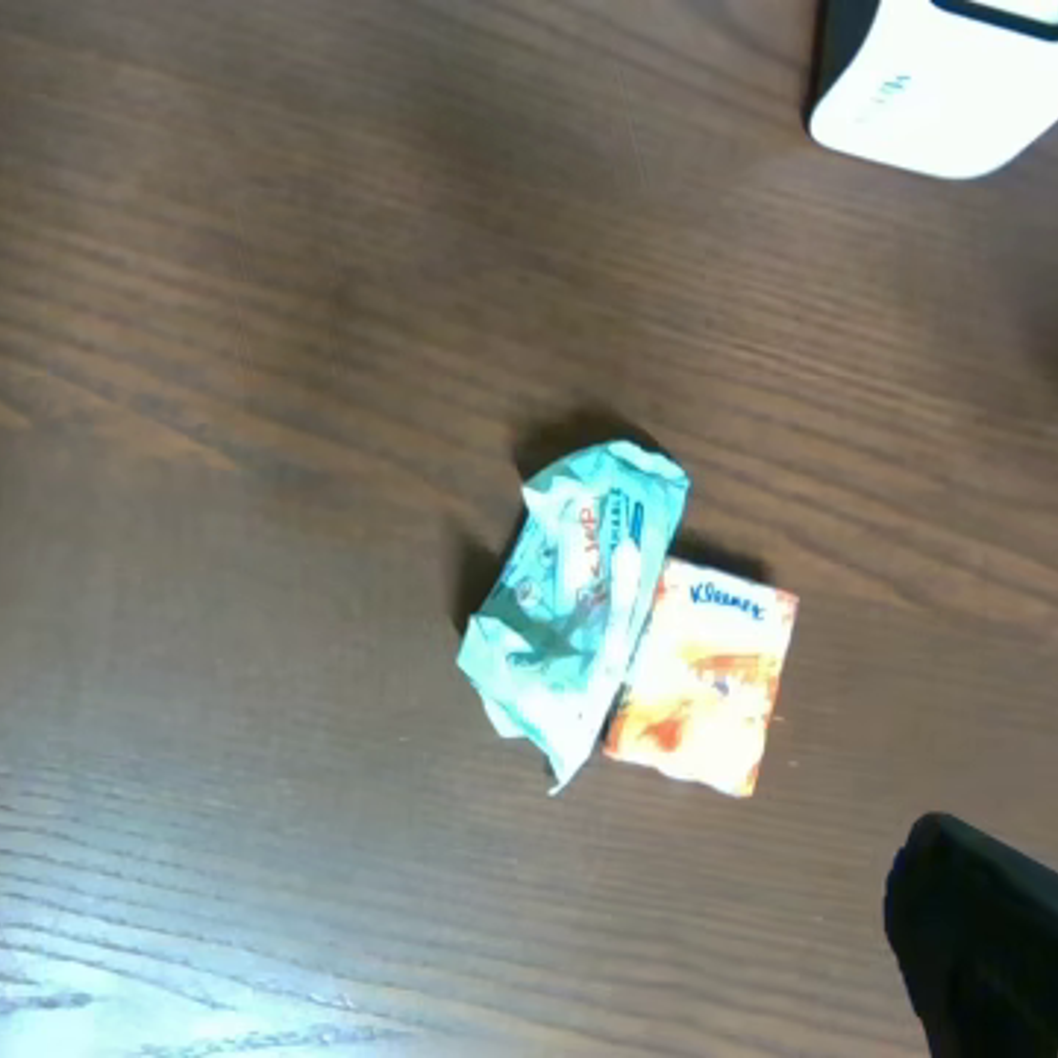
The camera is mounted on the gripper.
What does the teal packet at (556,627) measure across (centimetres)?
4.8 centimetres
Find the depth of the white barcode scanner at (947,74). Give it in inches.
14.0 inches
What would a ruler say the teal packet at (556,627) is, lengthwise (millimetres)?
109 millimetres
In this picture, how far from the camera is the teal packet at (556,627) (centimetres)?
31.9 centimetres
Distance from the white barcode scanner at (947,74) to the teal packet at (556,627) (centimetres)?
25.8 centimetres
